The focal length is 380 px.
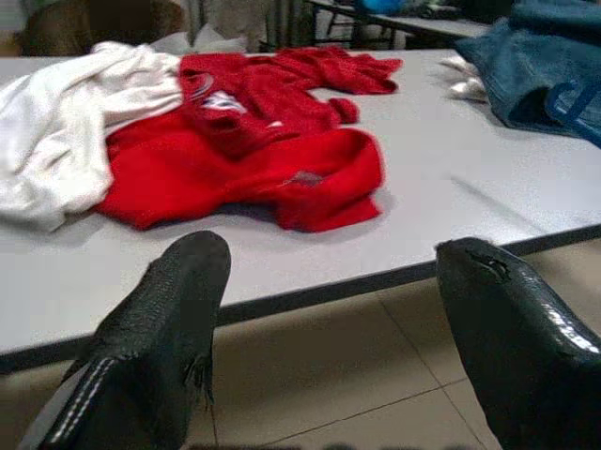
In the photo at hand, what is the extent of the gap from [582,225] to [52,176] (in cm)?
40.9

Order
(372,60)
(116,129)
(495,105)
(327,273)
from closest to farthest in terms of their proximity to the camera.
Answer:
(327,273), (116,129), (495,105), (372,60)

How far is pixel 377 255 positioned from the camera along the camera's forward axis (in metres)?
0.256

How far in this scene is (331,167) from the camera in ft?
0.988

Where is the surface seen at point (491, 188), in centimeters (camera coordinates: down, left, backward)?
(-3.5, -17.4, -34.8)

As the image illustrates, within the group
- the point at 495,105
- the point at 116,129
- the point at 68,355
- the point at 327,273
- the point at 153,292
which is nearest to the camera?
the point at 153,292

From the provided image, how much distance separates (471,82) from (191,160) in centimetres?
48.0

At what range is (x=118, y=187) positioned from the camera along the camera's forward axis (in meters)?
0.275

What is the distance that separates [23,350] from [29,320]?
0.060 ft

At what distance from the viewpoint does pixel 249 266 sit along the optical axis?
23.9 centimetres

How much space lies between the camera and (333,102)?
46.0cm

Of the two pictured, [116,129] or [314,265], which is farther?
[116,129]

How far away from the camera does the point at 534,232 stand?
294mm

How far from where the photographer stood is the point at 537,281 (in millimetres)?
71

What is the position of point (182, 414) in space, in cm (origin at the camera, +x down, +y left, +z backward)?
(3.5, 2.2, -7.0)

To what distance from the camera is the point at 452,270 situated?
92 millimetres

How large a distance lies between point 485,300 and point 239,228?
0.698 feet

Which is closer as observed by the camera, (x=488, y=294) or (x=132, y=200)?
(x=488, y=294)

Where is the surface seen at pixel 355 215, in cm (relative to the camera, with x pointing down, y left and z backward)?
(-0.9, -4.0, -28.5)

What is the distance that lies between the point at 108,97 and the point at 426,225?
0.998ft

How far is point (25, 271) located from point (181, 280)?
8.10 inches

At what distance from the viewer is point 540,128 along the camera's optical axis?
0.477 meters

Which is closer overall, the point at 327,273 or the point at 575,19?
the point at 327,273
